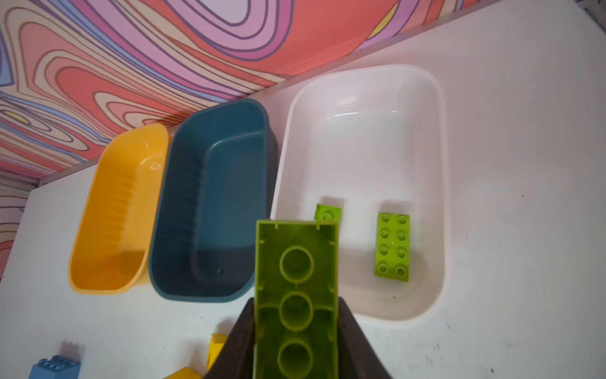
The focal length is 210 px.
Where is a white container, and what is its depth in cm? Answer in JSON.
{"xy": [365, 155], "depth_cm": 27.9}
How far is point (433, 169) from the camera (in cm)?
20.8
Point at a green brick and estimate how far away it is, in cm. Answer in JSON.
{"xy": [392, 250], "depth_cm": 22.0}
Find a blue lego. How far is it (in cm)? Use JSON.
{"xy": [53, 365], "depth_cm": 32.8}
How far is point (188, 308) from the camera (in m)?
0.307
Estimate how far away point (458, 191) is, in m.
0.236
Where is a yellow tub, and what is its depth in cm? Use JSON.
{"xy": [108, 261], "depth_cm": 36.3}
